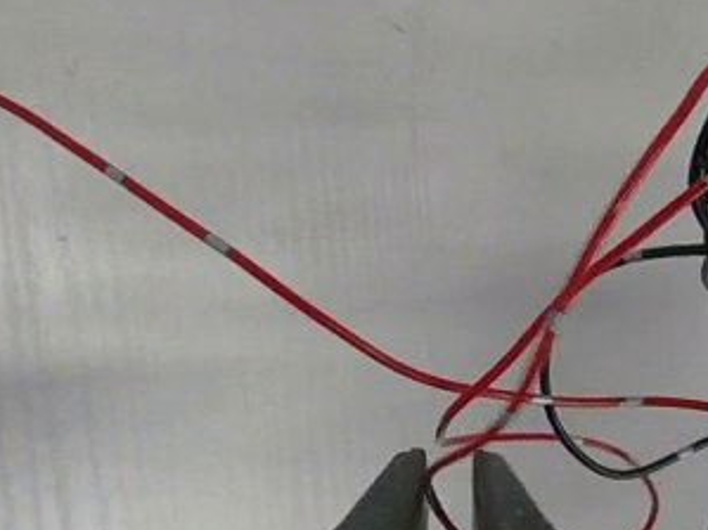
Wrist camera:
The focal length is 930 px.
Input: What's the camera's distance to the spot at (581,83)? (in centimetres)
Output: 28.4 cm
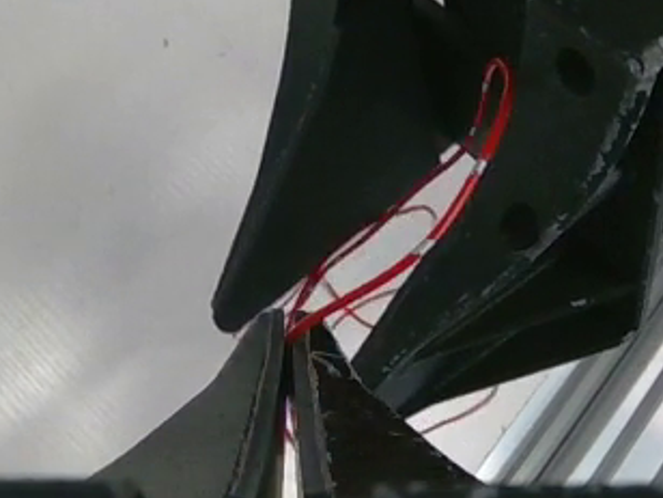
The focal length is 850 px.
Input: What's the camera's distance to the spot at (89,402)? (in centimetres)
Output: 33.8 cm
